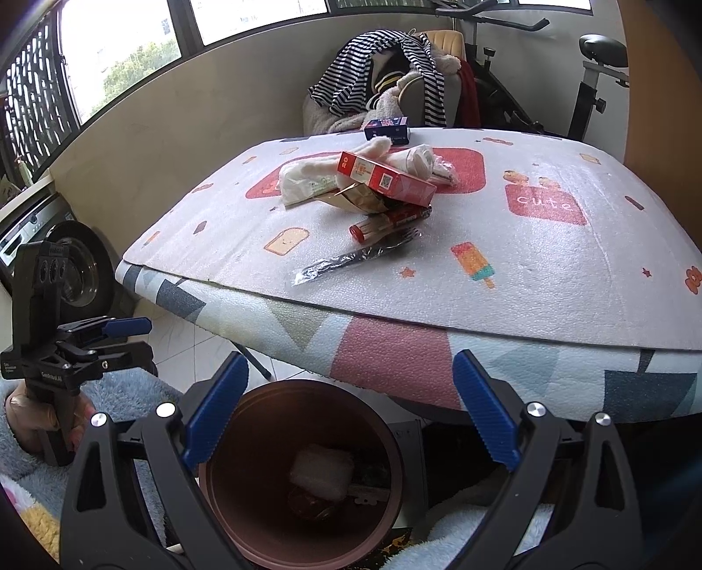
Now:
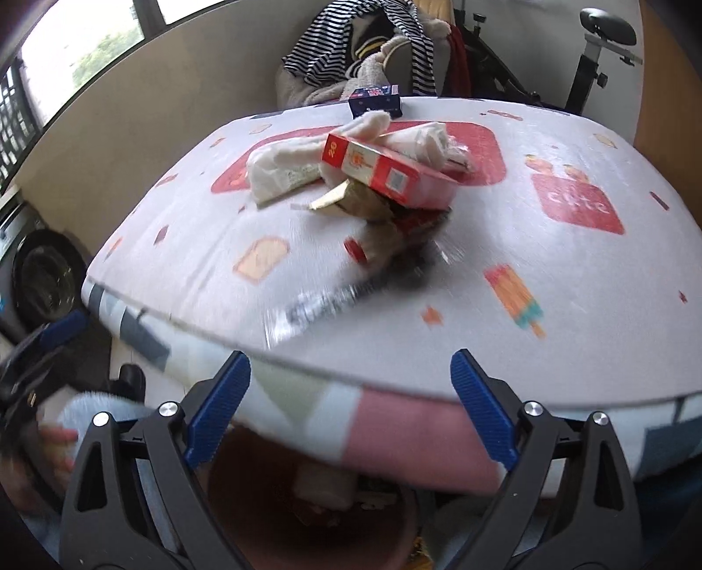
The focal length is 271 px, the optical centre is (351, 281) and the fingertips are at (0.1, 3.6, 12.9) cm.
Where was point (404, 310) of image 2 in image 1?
[387, 269]
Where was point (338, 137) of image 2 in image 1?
[349, 153]
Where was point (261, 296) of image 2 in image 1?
[285, 264]
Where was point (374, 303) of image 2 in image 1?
[367, 265]
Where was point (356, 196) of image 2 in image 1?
[358, 191]
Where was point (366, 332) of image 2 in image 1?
[359, 281]
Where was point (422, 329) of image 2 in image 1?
[400, 280]
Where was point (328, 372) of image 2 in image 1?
[328, 307]
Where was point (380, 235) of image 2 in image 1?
[376, 224]
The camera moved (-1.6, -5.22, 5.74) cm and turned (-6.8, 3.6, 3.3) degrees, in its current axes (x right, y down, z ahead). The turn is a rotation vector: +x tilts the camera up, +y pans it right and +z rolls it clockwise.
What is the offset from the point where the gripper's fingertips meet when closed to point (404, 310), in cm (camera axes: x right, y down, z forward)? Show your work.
Same point in image 1: (387, 269)
Lens distortion: small
Corrected for the turn = (387, 269) rotated by (6.8, -3.6, -3.3) degrees = (368, 235)
Parallax in y = 235 - 310 = -75 px
Pixels from centre = 235 - 281 = -46 px
Depth = (focal length · move down - pixels from centre · move ahead) / parallax = (271 · (-5.22) - (-46) · 5.74) / (-75) = (-1414.62 - (-264.04)) / (-75) = -1150.58 / (-75) = 15.3 cm
Right of the camera = (x - centre x) · depth / focal length = (404 - 351) · 15.3 / 271 = 3.0 cm
Down from the camera = (y - centre y) · depth / focal length = (310 - 281) · 15.3 / 271 = 1.6 cm
Offset = (right, down, depth) - fingertips = (3.0, 1.6, 15.3) - (0.1, 3.6, 12.9) = (2.9, -2.0, 2.4) cm
Between the fingers? no
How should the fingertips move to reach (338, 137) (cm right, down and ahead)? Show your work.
Same point in image 1: (349, 153)
Lens distortion: noticeable, but triangulation still works here
Corrected for the turn = (349, 153) rotated by (6.8, -3.6, -3.3) degrees = (322, 111)
Parallax in y = 111 - 137 = -26 px
Pixels from centre = 111 - 281 = -170 px
Depth = (focal length · move down - pixels from centre · move ahead) / parallax = (271 · (-5.22) - (-170) · 5.74) / (-26) = (-1414.62 - (-975.8)) / (-26) = -438.82 / (-26) = 16.9 cm
Right of the camera ≈ -0.9 cm
Down from the camera ≈ -10.0 cm
Offset = (right, down, depth) - fingertips = (-0.9, -10.0, 16.9) - (0.1, 3.6, 12.9) = (-1.0, -13.6, 4.0) cm
Between the fingers? no
